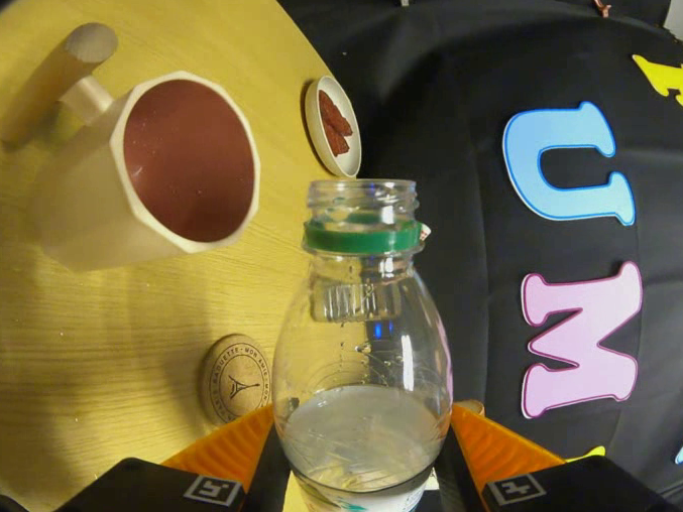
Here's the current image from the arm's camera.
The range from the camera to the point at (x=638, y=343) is 462mm.
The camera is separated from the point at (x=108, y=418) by 131mm.
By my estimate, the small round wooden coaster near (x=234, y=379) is 243mm from the camera.
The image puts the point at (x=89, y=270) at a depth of 151mm.
